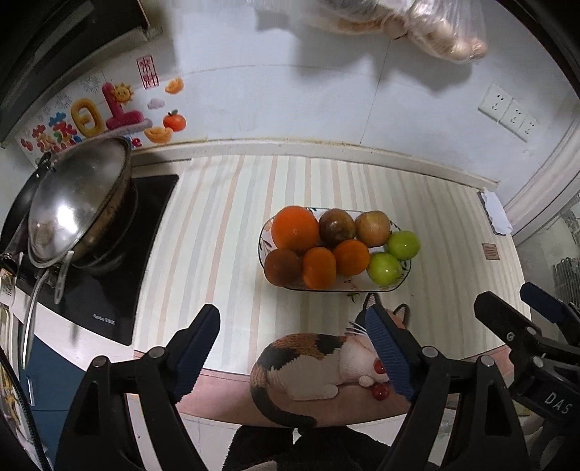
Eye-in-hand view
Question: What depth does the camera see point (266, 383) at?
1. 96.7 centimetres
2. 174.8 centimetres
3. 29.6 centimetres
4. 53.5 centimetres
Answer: 3

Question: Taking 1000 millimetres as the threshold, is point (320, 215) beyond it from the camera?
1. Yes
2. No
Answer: 2

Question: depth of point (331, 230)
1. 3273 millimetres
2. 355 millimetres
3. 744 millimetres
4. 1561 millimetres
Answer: 2

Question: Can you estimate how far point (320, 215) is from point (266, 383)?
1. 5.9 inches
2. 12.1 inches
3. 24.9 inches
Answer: 2

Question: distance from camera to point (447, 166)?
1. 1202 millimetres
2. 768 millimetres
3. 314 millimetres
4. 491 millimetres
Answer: 4

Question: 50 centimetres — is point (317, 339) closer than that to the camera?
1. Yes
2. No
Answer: 1

